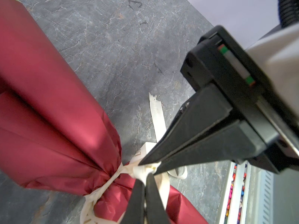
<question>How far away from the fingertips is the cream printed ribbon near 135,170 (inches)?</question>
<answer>The fingertips are 0.4 inches from the cream printed ribbon near 135,170.</answer>
